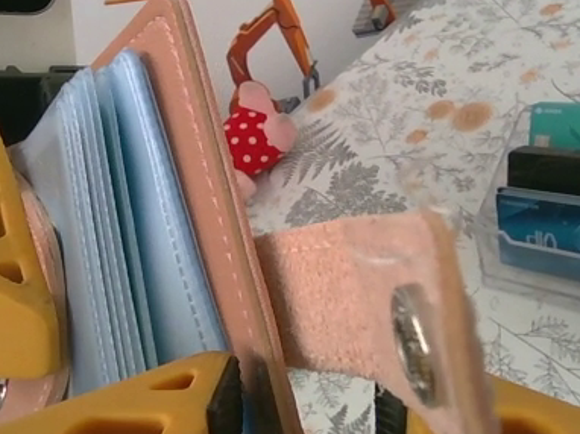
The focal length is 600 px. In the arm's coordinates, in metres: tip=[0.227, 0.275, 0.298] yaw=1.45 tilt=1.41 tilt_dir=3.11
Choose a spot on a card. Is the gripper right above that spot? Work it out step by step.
Card: at (568, 125)
Going straight down, the gripper lands at: (308, 379)
Offset right in the picture ≈ 0.090 m
Offset up in the picture ≈ 0.290 m
Picture right, in the arm's axes = (cos(yaw), sin(yaw)) = (cos(1.45), sin(1.45)) = (0.121, 0.993)
Picture up, in the arm's axes = (-sin(yaw), cos(yaw)) = (-0.993, 0.121)
Move = offset right · picture right + offset up · picture up = 0.090 · (0.121, 0.993) + 0.290 · (-0.993, 0.121) = (-0.277, 0.124) m
Goal = tip + move = (0.227, 0.275) + (-0.277, 0.124) = (-0.050, 0.399) m
Distance to move = √((-0.277)² + 0.124²) = 0.303 m
Lined up (within 0.02 m)? 0.303 ≥ 0.02, so no
